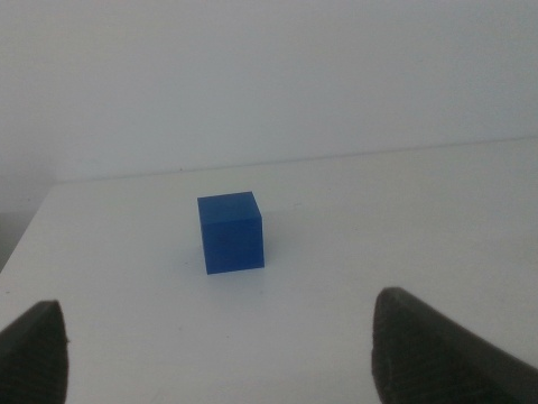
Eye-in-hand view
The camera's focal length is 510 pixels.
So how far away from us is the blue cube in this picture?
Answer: 41.4 cm, roughly.
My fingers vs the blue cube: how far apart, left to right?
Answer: 1.7 cm to the right, roughly.
